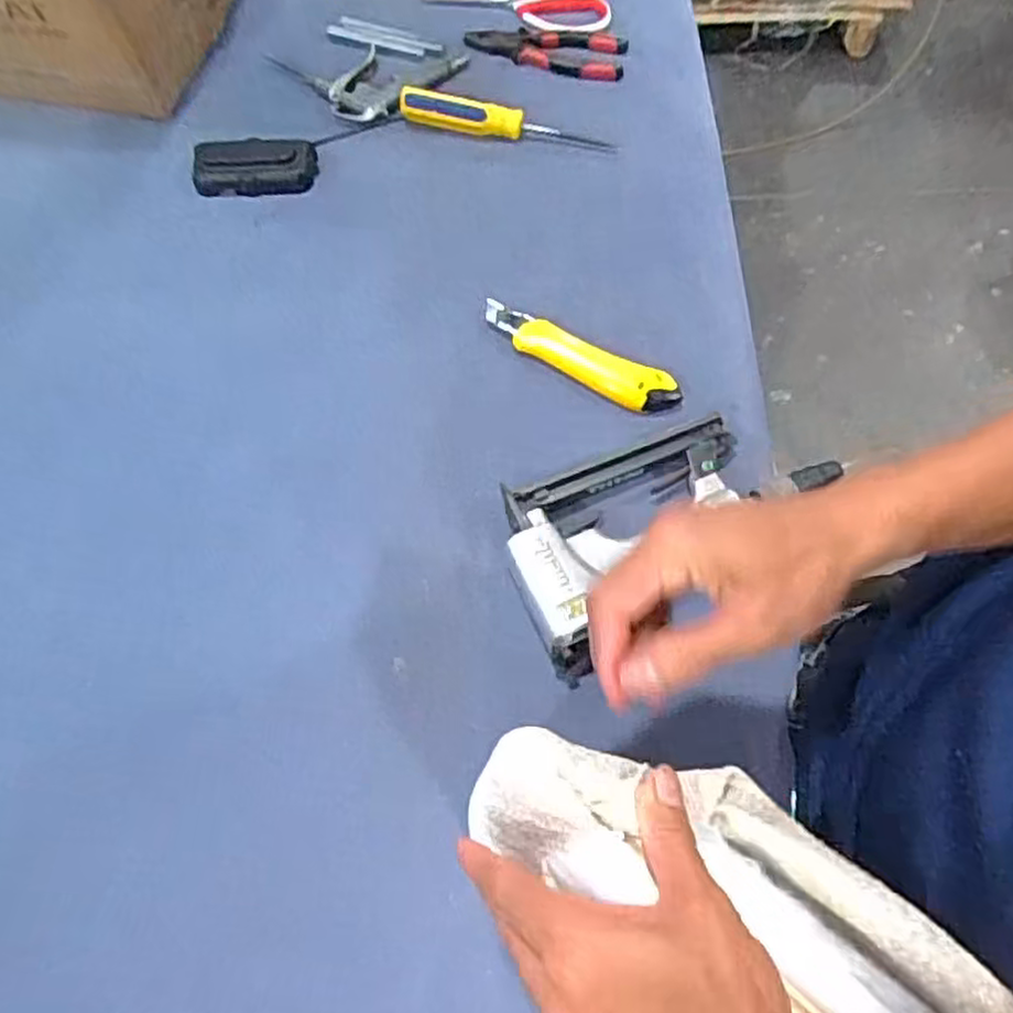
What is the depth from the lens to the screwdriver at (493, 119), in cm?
72.1
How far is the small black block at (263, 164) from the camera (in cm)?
70.5
